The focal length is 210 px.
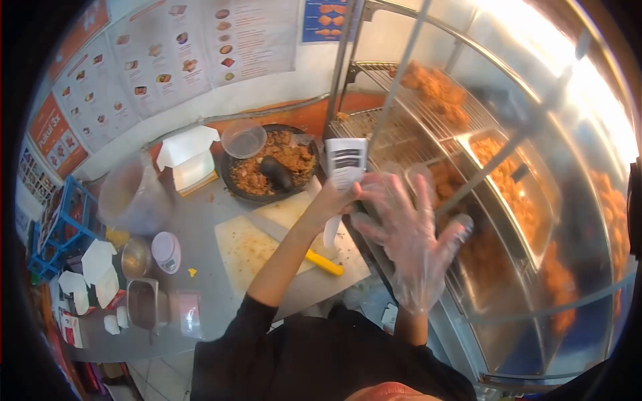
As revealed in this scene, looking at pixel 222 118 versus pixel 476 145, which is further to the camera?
pixel 222 118

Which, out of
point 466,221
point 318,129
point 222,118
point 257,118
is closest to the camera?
point 466,221

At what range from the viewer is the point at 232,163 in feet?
2.262

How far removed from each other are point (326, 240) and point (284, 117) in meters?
0.657

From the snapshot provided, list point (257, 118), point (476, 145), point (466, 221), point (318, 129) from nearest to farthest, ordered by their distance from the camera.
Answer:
point (466, 221) → point (476, 145) → point (257, 118) → point (318, 129)

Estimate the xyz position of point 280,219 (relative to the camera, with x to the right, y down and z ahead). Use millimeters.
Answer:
(-164, 34, 645)

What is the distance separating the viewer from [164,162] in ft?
1.975

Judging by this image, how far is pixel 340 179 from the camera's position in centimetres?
32.9

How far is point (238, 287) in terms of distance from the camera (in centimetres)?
54.0

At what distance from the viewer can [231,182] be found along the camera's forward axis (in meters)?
0.647

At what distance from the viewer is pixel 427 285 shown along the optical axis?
0.277m

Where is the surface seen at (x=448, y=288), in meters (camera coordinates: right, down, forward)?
(0.311, 0.212, 0.452)

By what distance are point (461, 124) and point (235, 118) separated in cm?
76.9

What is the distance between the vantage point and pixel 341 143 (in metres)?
0.297

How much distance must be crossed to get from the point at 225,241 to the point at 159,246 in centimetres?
27.1

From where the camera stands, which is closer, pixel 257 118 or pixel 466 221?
pixel 466 221

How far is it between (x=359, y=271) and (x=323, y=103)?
69.9cm

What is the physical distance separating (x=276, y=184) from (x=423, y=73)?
22.77 inches

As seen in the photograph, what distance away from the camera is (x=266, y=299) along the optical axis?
35.6cm

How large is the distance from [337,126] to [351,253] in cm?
44.0

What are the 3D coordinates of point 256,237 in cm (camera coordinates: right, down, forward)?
(-23.6, 9.3, 61.8)

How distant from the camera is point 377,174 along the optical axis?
1.029 feet

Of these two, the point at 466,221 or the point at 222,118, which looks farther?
the point at 222,118
